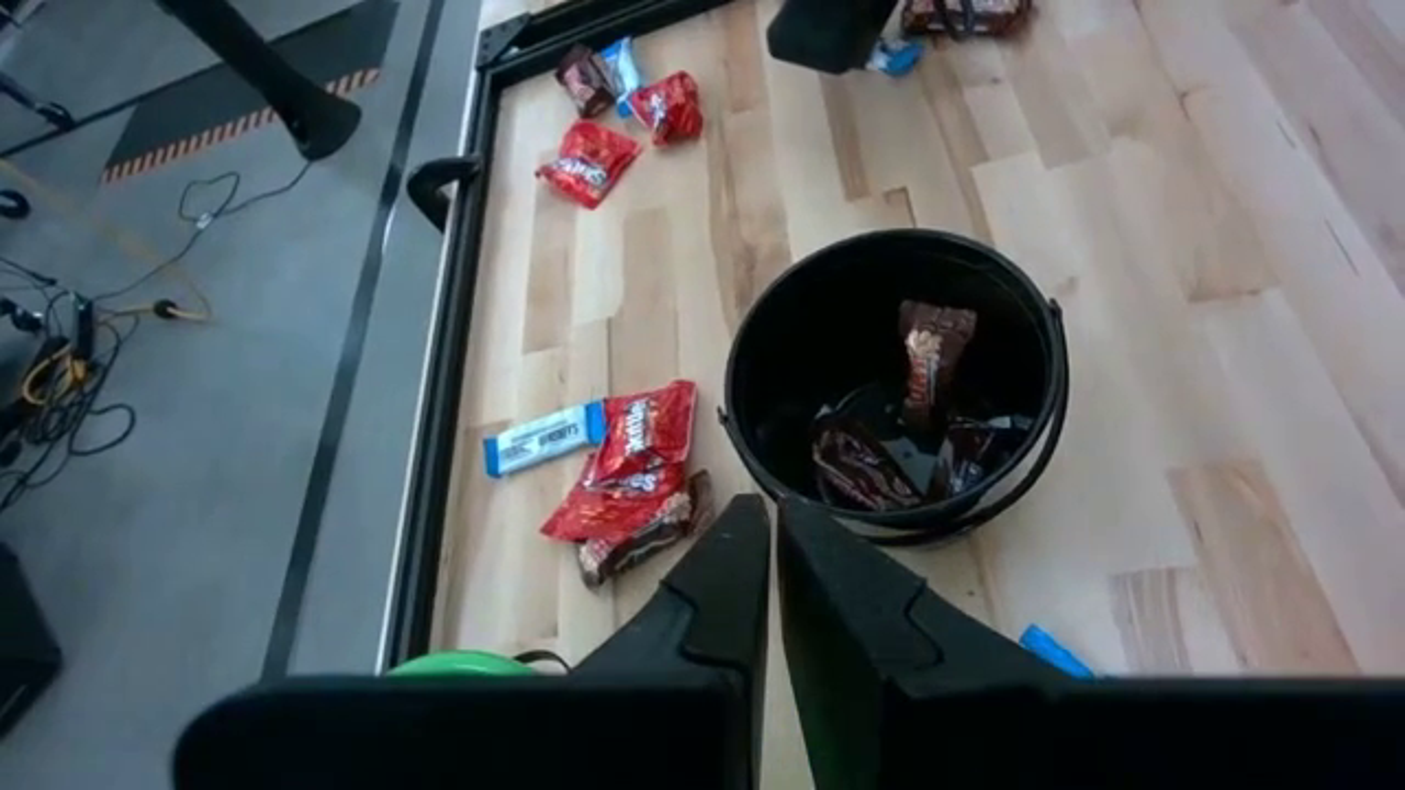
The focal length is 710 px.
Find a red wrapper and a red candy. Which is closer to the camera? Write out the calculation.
Red wrapper: pixel (646, 442), depth ~ 44.9 cm
Red candy: pixel (598, 154), depth ~ 61.6 cm
Comparison: 44.9 < 61.6
Closer: red wrapper
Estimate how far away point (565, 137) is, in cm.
64.1
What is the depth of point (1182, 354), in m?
0.385
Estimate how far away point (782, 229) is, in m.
0.521
